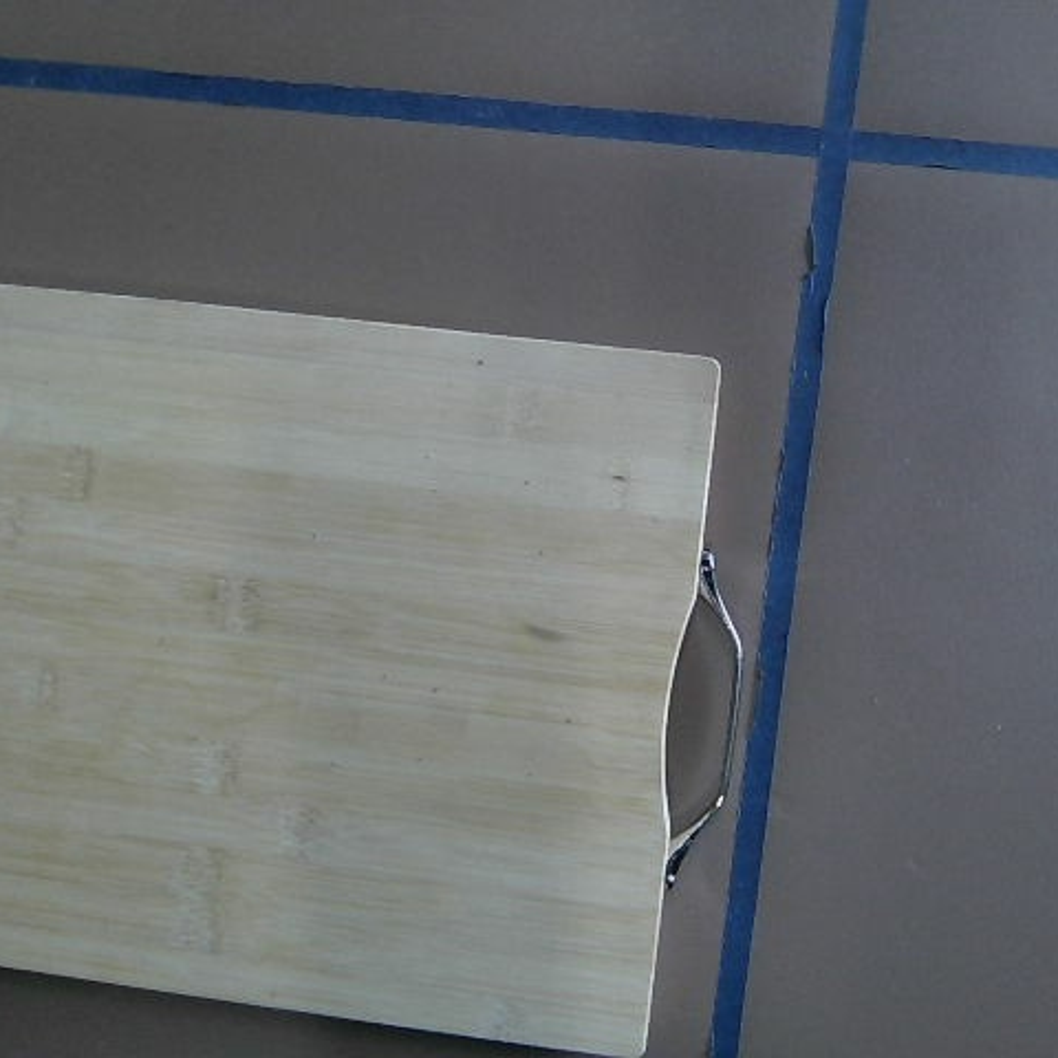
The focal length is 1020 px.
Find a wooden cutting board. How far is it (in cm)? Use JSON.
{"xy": [296, 607], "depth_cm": 35.5}
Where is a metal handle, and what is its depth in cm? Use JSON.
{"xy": [708, 594], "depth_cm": 35.6}
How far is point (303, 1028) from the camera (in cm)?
36.7
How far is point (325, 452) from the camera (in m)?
0.354
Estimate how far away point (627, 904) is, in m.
0.354
